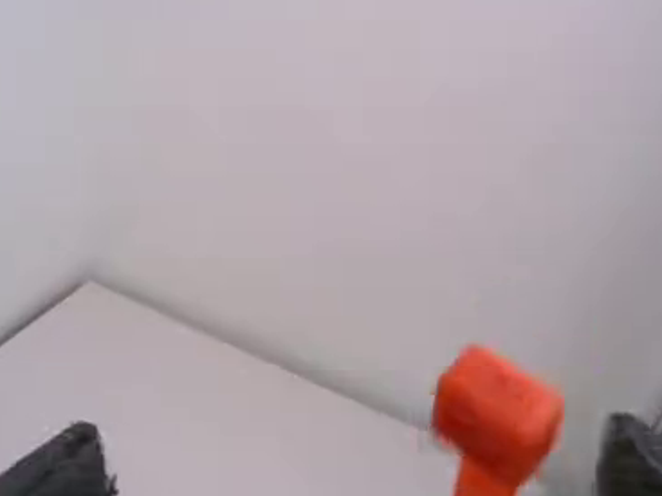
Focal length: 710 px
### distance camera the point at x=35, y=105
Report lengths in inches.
28.4 inches

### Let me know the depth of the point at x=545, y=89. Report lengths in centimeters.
80.8 centimeters

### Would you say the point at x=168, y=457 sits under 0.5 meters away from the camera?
no

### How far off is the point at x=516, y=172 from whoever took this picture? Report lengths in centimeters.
84.8 centimeters

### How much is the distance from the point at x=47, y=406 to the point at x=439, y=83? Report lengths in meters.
0.569 meters

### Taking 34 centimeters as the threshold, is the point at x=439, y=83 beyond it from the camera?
yes

